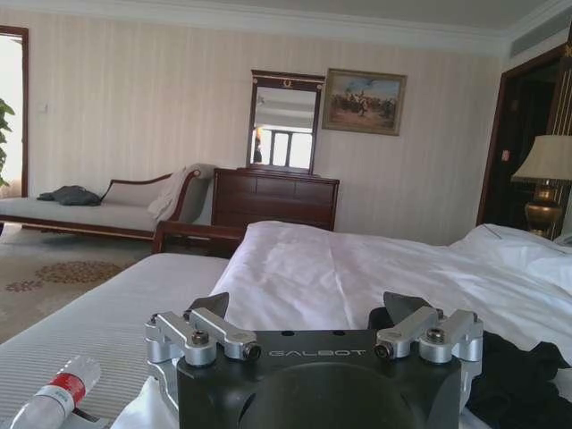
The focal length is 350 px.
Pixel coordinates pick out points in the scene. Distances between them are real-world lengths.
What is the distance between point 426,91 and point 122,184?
327.7 cm

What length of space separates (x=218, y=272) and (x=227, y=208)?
181.9 centimetres

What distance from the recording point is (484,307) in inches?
33.84

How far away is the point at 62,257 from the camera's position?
2922 millimetres

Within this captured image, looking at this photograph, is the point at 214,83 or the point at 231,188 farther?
the point at 214,83

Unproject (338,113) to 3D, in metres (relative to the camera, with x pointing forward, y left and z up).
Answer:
(3.616, -0.521, 1.085)

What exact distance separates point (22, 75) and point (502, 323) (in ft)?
15.34

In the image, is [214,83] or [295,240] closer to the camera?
[295,240]

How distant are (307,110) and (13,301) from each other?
2.85 m

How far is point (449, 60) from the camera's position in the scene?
354.5 cm

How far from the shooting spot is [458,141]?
3642 millimetres

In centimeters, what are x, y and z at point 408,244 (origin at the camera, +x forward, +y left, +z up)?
(163.9, -56.5, -11.6)

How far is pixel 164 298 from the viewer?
1.16 m

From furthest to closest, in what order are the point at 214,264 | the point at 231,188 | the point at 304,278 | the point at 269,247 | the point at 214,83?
the point at 214,83, the point at 231,188, the point at 214,264, the point at 269,247, the point at 304,278

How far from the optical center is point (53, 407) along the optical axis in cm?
54.0

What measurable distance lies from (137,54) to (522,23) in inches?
146.73

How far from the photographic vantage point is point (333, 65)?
3.57m

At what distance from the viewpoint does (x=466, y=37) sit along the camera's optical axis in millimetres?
3514

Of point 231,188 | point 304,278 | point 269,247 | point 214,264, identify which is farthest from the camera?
point 231,188

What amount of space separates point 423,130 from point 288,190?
5.219 ft

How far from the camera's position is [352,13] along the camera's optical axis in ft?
11.23

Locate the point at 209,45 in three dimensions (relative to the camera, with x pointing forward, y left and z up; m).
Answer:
(3.562, 0.792, 1.774)

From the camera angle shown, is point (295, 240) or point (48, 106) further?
point (48, 106)
